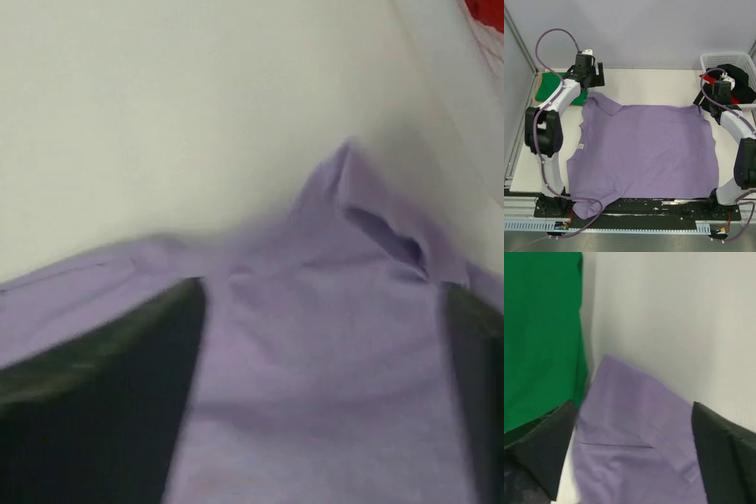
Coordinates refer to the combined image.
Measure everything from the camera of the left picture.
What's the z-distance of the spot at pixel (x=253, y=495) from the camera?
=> 28.9 centimetres
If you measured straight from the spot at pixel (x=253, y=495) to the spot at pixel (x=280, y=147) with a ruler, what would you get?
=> 18.0 centimetres
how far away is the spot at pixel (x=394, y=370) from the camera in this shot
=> 25.3 centimetres
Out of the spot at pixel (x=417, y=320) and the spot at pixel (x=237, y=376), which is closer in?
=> The spot at pixel (x=417, y=320)
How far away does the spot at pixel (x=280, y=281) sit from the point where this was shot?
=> 27.9 centimetres
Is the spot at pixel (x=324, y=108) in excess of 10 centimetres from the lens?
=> Yep
